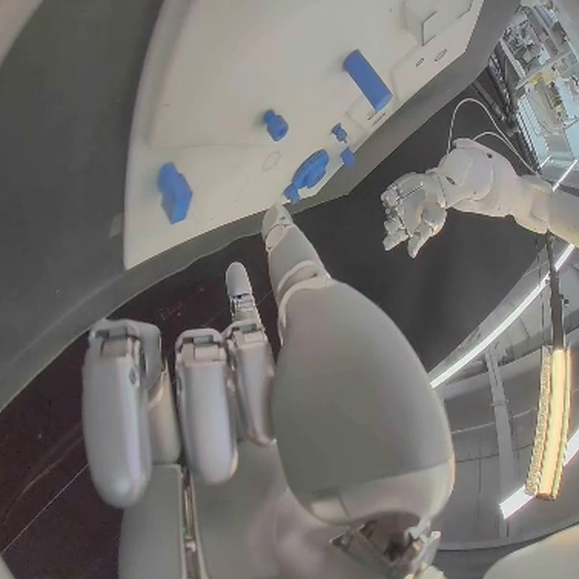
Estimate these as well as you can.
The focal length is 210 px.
- point (234, 128) z distance from camera: 11.4 cm.
- point (209, 140) / point (194, 166) distance: 3.0 cm.
- depth order point (209, 140) vs point (194, 166) - farther: Point (194, 166).
- est. distance point (452, 318) to point (140, 155): 146.7 cm.
